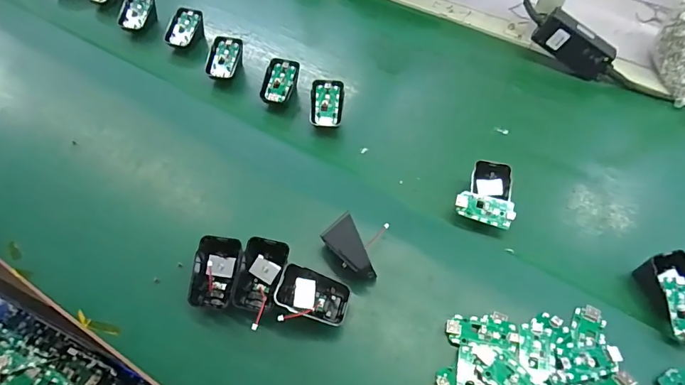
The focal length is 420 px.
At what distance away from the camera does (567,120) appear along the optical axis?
2.052 feet

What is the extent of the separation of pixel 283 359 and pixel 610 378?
0.984ft

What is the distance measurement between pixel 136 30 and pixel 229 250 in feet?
1.55

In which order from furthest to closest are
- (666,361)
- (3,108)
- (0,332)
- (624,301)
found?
(3,108)
(0,332)
(624,301)
(666,361)

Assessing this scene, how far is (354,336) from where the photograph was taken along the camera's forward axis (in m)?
0.41

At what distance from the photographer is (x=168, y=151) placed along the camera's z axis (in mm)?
540

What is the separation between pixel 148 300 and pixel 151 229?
83mm

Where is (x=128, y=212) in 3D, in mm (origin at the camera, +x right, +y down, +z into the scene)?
(-242, 22, 477)

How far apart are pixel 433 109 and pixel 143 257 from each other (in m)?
0.42

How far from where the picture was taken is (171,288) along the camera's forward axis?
43.0cm

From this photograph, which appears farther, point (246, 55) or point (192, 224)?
point (246, 55)

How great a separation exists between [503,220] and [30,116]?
2.022ft

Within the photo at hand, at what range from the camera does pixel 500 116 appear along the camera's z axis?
1.972 feet

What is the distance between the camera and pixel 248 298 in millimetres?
413

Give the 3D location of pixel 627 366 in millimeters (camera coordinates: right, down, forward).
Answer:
(264, 161, 390)

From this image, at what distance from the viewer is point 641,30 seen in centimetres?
76.2

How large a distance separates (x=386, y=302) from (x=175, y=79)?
477mm

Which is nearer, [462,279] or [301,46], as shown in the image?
[462,279]

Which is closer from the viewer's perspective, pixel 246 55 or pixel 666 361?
pixel 666 361

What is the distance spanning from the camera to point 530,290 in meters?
0.44

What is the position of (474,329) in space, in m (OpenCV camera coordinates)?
(0.127, 0.132, 0.407)

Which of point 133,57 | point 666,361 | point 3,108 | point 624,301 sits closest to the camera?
point 666,361

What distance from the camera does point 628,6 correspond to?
81.7cm
